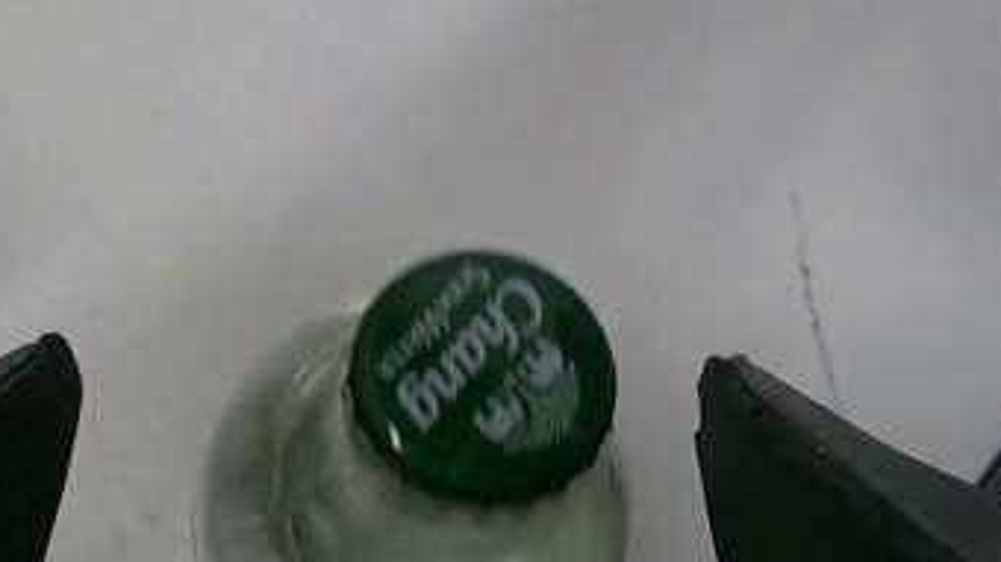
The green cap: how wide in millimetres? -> Approximately 26 mm
